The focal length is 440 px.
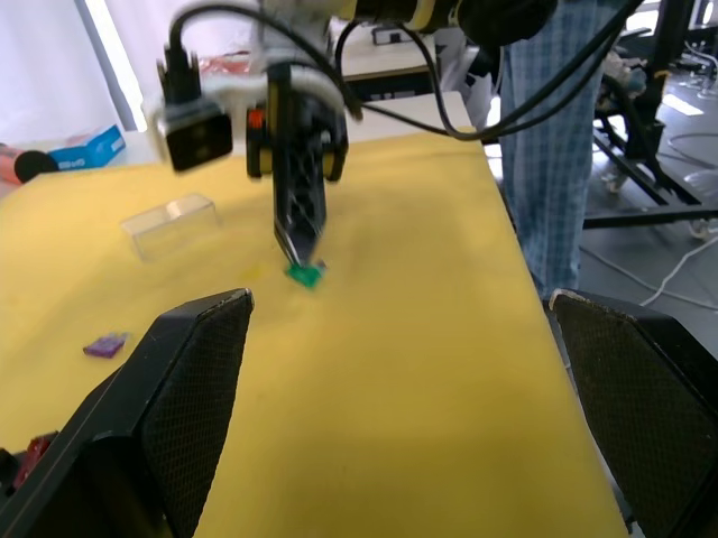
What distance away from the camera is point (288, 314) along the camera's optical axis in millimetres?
239

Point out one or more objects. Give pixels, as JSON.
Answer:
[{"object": "clear cover", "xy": [172, 223]}]

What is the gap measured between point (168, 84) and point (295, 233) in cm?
10.5

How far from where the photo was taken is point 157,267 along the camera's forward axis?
0.307 meters

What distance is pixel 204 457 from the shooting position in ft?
0.238

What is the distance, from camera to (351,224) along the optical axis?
0.315 meters

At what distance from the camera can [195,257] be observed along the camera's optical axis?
1.016ft

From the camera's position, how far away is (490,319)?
0.216m

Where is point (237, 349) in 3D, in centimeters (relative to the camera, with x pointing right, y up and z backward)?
(-2.6, -1.8, -9.2)

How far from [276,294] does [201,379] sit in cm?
18.4

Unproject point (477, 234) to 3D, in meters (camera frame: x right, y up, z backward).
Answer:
(0.075, 0.017, -0.284)

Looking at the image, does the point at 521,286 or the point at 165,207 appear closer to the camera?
the point at 521,286

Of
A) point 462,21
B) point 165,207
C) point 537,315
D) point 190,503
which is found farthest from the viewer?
point 165,207

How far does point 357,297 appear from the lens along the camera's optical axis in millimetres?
244

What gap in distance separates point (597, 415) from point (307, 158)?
21.3 cm

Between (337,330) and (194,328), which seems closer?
(194,328)

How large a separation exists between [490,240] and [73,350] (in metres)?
0.253

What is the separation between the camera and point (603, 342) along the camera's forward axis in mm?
83
